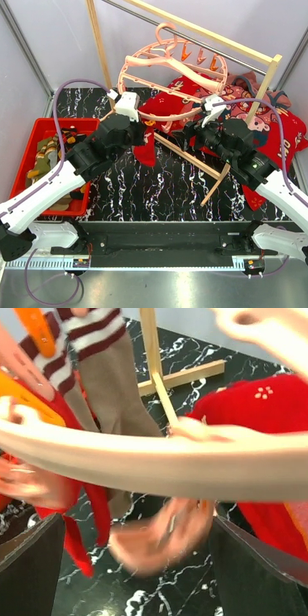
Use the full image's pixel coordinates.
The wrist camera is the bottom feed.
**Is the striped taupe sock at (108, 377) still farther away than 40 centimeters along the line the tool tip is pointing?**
no

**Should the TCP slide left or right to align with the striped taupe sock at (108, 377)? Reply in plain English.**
For the striped taupe sock at (108, 377), it's left.

